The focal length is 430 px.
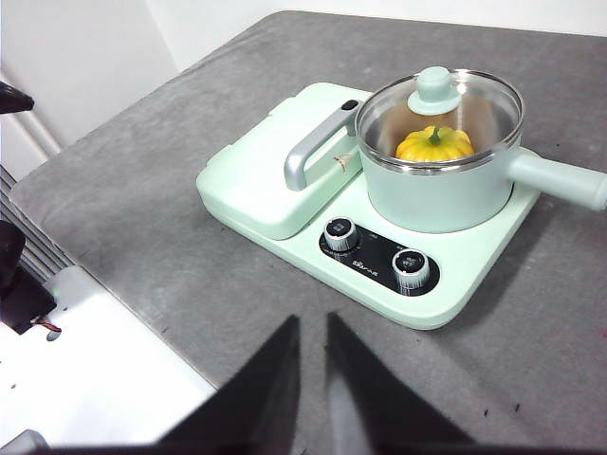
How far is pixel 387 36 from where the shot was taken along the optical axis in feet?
2.864

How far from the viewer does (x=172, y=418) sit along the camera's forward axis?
42.2 cm

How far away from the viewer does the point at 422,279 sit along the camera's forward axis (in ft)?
1.282

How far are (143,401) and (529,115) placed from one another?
60.9 centimetres

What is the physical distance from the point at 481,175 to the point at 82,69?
4.760 feet

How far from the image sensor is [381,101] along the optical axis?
456mm

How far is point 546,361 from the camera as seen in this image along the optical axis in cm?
37.8

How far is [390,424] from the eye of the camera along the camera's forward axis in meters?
0.070

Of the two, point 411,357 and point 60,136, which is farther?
point 60,136

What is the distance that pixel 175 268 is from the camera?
56.3 cm

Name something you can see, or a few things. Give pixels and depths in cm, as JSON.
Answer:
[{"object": "pumpkin", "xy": [434, 145], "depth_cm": 43.9}, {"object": "covered steamer", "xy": [447, 195], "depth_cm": 39.5}]

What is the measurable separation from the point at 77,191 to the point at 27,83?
840 mm

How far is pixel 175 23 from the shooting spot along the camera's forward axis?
1444 millimetres

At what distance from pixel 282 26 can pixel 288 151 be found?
2.129ft

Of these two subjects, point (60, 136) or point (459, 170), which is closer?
point (459, 170)

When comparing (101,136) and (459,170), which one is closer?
(459,170)

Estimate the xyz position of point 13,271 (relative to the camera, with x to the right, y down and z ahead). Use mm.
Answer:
(-348, 53, 502)

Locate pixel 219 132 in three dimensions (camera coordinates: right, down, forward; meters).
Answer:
(-0.165, -0.170, 0.771)
